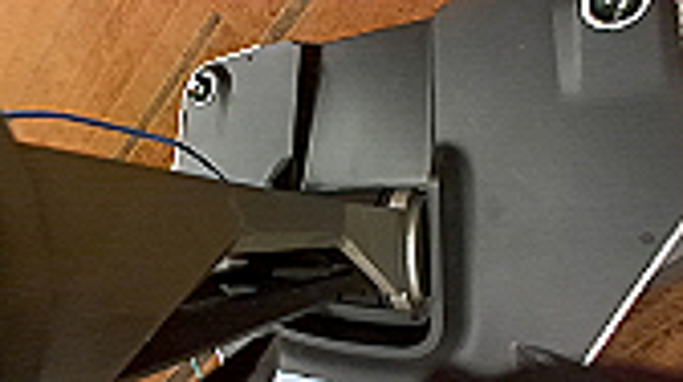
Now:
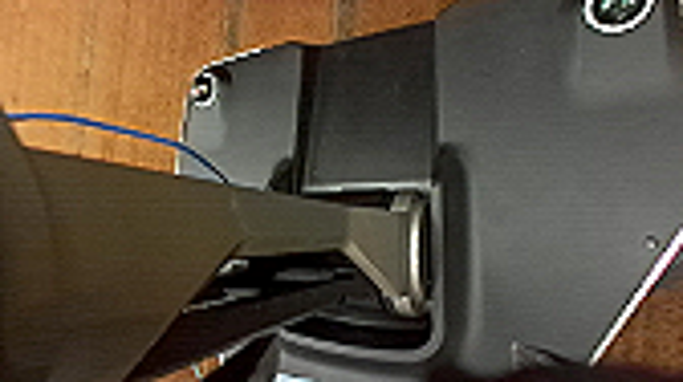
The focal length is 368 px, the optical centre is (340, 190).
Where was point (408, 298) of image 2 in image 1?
[406, 295]
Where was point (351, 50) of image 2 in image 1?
[349, 48]
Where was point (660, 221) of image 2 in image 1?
[658, 216]
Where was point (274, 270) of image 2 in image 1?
[271, 266]
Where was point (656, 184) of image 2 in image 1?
[653, 181]
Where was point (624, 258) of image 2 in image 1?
[620, 254]
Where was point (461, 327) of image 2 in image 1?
[459, 323]
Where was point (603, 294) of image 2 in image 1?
[600, 290]
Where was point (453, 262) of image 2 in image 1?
[451, 258]
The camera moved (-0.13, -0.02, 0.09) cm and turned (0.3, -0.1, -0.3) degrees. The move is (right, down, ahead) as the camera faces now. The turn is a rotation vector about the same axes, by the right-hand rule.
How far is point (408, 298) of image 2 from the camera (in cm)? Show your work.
Match in image 1: (406, 295)
Lens distortion: small
Corrected for the turn = (406, 295) rotated by (-0.3, 0.1, 0.3) degrees = (406, 297)
Shift in x = 406 - 408 = -2 px, too small to triangulate
Depth by eye ≈ 32.3 cm
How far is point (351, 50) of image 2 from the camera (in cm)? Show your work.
Match in image 1: (349, 48)
Lens distortion: small
Corrected for the turn = (349, 48) rotated by (-0.3, 0.1, 0.3) degrees = (350, 50)
Shift in x = 350 - 351 = -1 px, too small to triangulate
Depth by eye ≈ 54.0 cm
